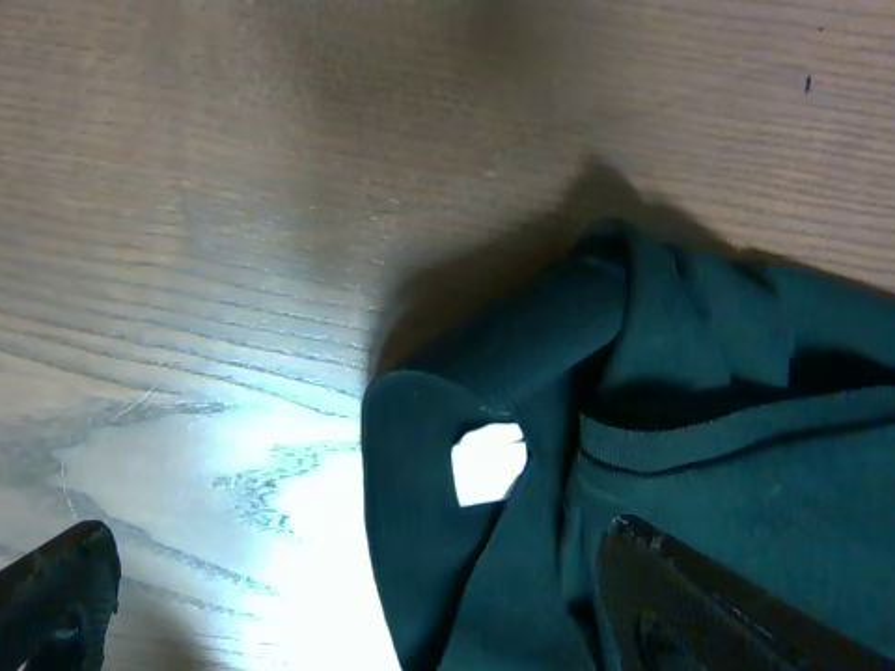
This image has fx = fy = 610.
Question: distance left right from fingers to the small white tag @ (489, 455)? [inches] Return JSON. Positive means right.
Answer: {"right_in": 1.9}

Question: I want to know the distance between the gripper fingertips and the cloth @ (720, 388). [inches] Return JSON.
Answer: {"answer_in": 6.7}

Question: Tell me how far into the scene the small white tag @ (489, 455) sits, measured from the camera. [inches] Return JSON.
Answer: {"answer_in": 9.0}

